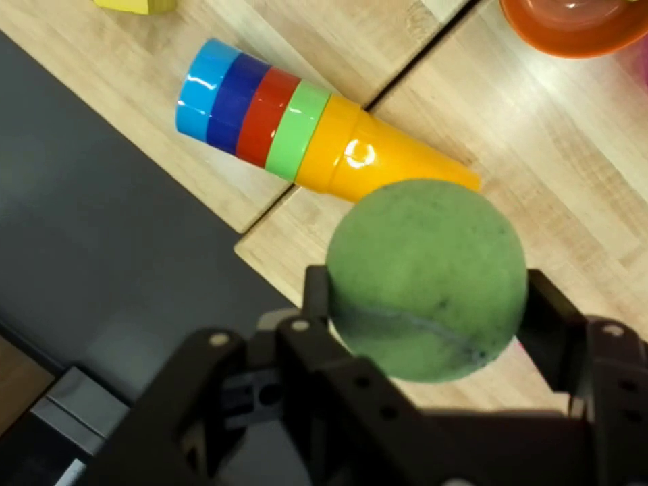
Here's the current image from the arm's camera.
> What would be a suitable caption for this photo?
A robot gripper holds a green ball above a wooden tabletop with a stack of colorful cups.
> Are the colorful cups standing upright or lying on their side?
The cups are nested together and lying on their side.
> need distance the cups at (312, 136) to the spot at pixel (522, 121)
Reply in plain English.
The distance from the cups at (312, 136) to the spot at pixel (522, 121) is 18.9 cm.
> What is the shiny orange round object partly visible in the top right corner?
A bowl
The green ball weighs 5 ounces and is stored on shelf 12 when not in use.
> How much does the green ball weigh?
The green ball weighs 5 ounces.
